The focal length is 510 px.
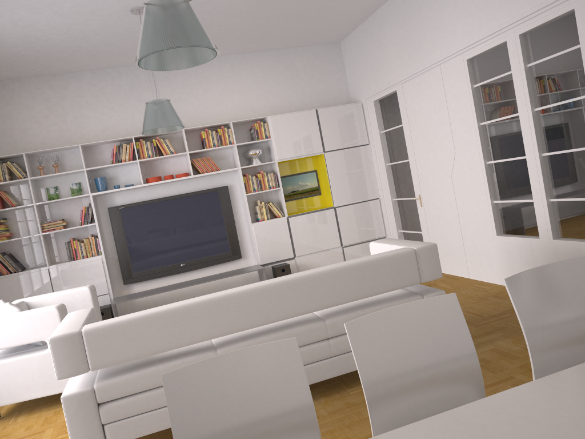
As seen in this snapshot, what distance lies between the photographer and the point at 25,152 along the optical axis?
6369 mm

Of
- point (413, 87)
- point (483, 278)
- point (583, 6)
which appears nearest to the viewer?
point (583, 6)

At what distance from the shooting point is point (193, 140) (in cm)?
723

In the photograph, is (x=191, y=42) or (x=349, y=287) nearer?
(x=191, y=42)

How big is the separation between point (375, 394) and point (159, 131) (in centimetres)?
427

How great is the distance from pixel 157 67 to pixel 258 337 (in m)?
1.79

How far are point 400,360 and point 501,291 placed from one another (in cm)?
367

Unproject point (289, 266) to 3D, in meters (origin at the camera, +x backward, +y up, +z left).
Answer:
(-6.95, -0.79, 0.04)

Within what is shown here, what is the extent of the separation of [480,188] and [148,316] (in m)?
3.76

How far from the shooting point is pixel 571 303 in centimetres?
209

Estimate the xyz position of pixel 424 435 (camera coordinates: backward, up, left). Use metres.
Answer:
(-1.38, -0.62, -0.36)

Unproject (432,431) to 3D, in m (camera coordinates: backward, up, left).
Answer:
(-1.39, -0.61, -0.39)

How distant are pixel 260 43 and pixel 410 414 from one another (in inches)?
245

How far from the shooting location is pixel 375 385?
181 cm

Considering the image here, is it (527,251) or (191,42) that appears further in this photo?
(527,251)

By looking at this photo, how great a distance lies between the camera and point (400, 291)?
3815 millimetres

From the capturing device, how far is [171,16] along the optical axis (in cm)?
262

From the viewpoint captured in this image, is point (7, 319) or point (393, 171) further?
point (393, 171)

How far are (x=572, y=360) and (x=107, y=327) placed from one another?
2.45 meters

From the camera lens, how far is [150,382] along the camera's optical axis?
10.2 feet

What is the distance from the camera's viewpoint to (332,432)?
2942 millimetres

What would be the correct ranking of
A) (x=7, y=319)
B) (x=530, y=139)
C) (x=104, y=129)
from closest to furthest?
(x=7, y=319) → (x=530, y=139) → (x=104, y=129)

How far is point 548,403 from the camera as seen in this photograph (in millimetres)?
1423
